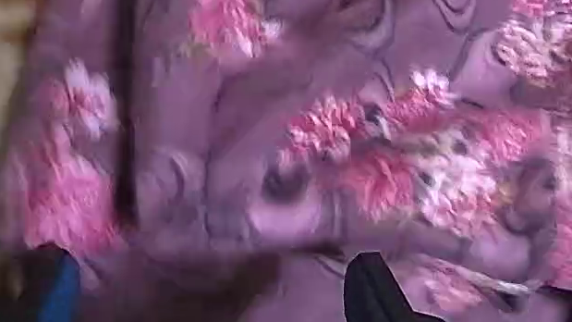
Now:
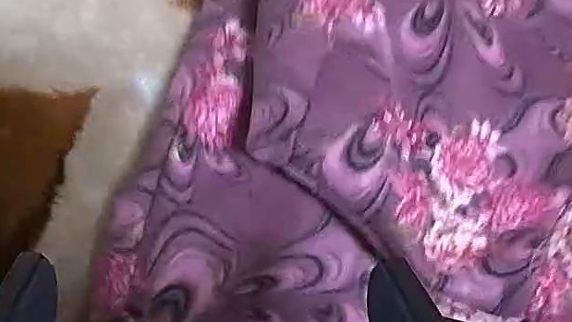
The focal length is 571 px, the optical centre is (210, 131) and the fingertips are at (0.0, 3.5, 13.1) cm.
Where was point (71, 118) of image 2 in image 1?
out of view
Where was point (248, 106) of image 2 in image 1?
[127, 190]
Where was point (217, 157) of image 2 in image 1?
[81, 273]
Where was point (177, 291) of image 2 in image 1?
out of view
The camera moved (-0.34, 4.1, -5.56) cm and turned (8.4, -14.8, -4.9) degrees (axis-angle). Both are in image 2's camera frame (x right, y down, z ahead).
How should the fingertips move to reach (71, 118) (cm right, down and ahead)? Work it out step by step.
Same point in image 1: out of view, so can't triangulate
Depth ≈ 18.3 cm
Right of the camera = (x - centre x) × depth / focal length = (71 - 210) × 18.3 / 571 = -4.5 cm
Down from the camera = (y - centre y) × depth / focal length = (118 - 131) × 18.3 / 571 = -0.4 cm
From the fingertips = (right, down, depth) - fingertips = (-4.5, -0.4, 18.3) - (0.0, 3.5, 13.1) = (-4.5, -3.9, 5.2) cm
Between the fingers? no
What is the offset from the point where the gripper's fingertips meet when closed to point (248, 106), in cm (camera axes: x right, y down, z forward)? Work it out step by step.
Same point in image 1: (127, 190)
Lens distortion: small
Corrected for the turn = (127, 190) rotated by (-8.4, 14.8, 4.9) degrees = (267, 275)
Shift in y = 275 - 106 = 169 px
Pixels from centre = 275 - 131 = 144 px
Depth = (focal length × move down - pixels from centre × move ahead) / shift = (571 × 4.1 - 144 × (-5.56)) / 169 = (2341.1 - (-800.64)) / 169 = 3141.74 / 169 = 18.6 cm
Right of the camera = (x - centre x) × depth / focal length = (248 - 210) × 18.6 / 571 = 1.2 cm
Down from the camera = (y - centre y) × depth / focal length = (106 - 131) × 18.6 / 571 = -0.8 cm
From the fingertips = (right, down, depth) - fingertips = (1.2, -0.8, 18.6) - (0.0, 3.5, 13.1) = (1.2, -4.3, 5.5) cm
Between the fingers? no
